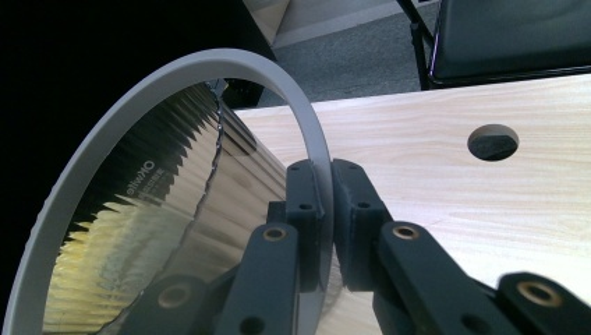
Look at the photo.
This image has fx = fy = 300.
Roughly how much farther back than the spot at pixel 108,147 is the spot at pixel 367,31? (in centimeters)
132.6 centimetres.
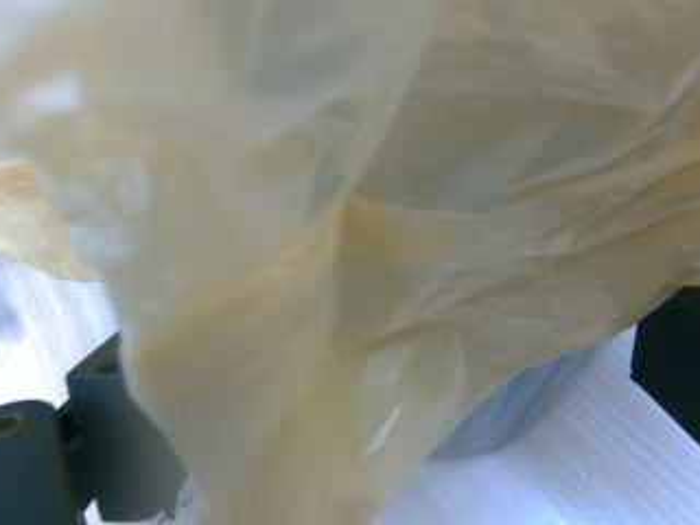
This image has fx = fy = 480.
Roughly how much farther back than the spot at pixel 698,329 is the spot at pixel 16,379? (in centimeters)
16.9 centimetres.
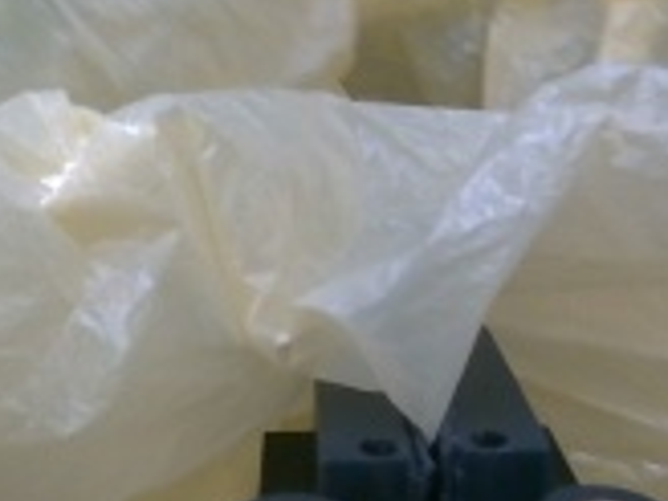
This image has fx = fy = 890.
Roughly how much farther back than the spot at pixel 617,152 is the spot at pixel 71,63? (in centimeters)
2.9 centimetres.
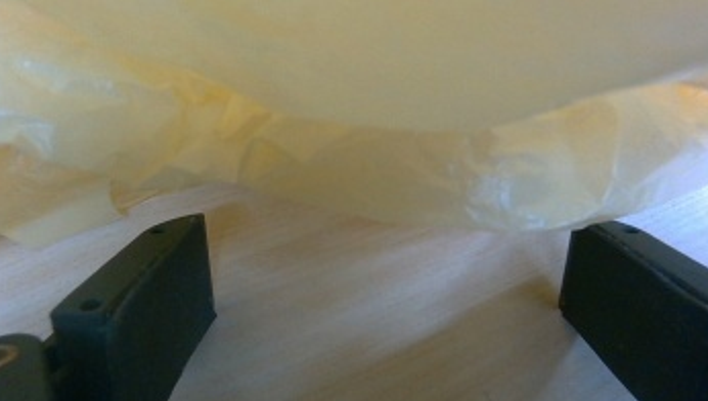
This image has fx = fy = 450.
Roughly how much farther back than the spot at pixel 645,254 is the spot at pixel 199,361? (in centimeters)
2.2 centimetres.
